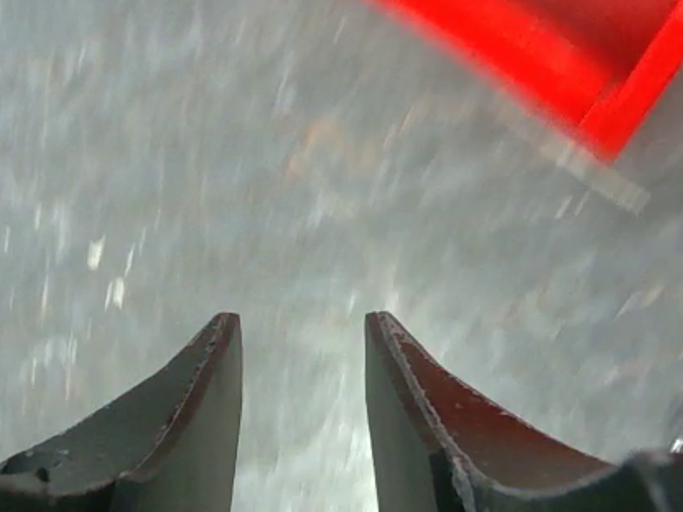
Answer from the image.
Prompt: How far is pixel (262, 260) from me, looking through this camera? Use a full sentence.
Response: The z-distance from the camera to pixel (262, 260) is 32.1 centimetres.

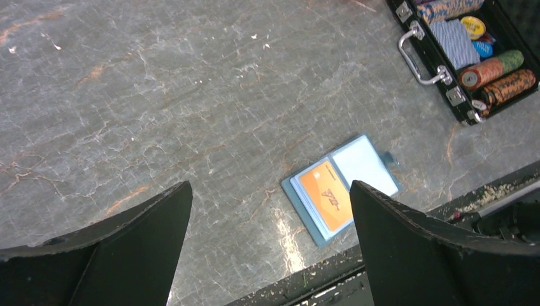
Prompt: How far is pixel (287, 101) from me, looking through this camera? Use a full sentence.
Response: The z-distance from the camera to pixel (287, 101) is 42.1 centimetres.

